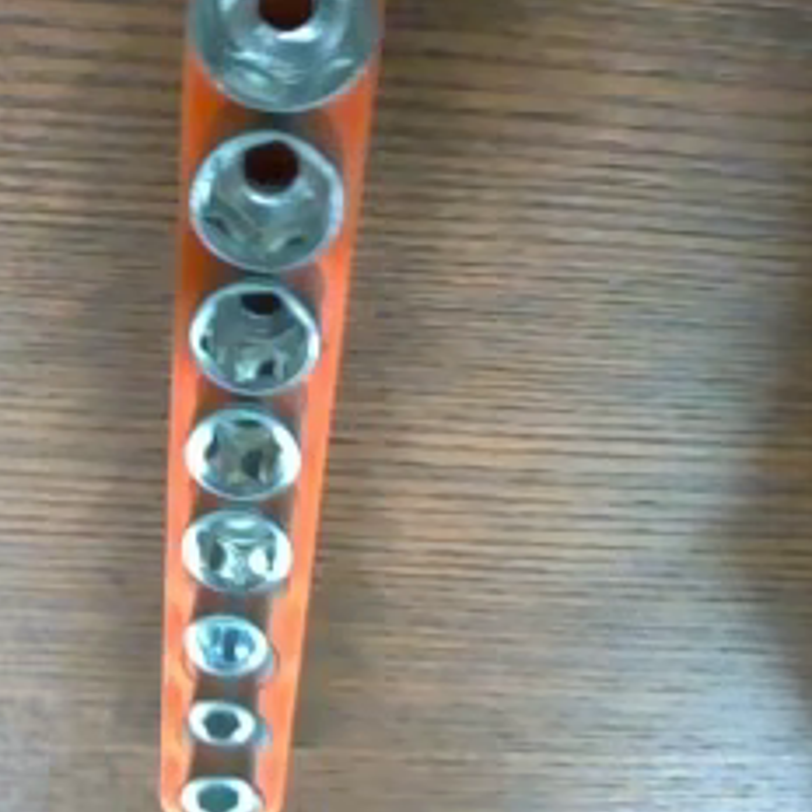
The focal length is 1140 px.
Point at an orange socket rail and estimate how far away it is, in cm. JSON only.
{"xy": [257, 404], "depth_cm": 11.3}
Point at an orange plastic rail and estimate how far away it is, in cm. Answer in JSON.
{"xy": [341, 278], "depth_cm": 11.4}
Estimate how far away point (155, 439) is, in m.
0.14
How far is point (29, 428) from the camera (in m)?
0.14
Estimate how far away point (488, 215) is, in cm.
12.7
